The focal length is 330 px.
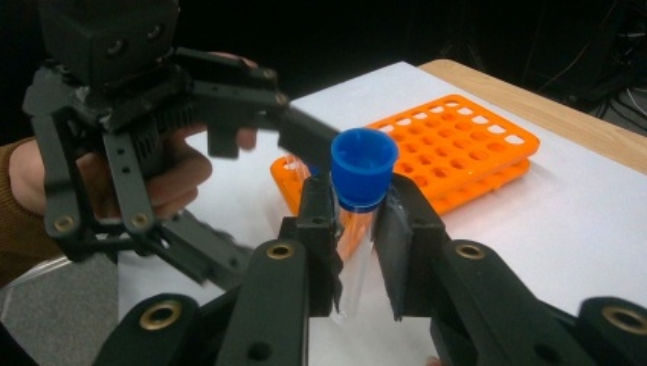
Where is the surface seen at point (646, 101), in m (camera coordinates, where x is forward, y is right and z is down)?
(1.482, 1.451, -0.364)

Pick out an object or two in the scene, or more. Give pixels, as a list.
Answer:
- blue cap (363,163)
- clear tube (353,263)

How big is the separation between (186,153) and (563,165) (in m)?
0.371

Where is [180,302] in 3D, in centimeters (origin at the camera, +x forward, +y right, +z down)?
(5.6, -2.4, 2.1)

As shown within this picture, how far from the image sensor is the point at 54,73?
149mm

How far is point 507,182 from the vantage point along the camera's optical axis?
0.326 m

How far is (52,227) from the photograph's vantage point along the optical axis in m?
0.115

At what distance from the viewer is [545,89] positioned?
4.613ft

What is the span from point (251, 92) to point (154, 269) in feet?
0.777

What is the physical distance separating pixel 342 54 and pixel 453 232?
1.020 meters

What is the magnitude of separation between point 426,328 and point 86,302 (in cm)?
124.1

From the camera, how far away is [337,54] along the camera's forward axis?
117.6 centimetres

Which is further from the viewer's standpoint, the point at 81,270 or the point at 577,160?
the point at 81,270

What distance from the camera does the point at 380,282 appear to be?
28.0cm

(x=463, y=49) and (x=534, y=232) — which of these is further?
(x=463, y=49)

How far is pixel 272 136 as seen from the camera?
0.471m

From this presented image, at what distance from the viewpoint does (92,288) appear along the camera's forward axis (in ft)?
3.701

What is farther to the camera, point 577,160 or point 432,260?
point 577,160
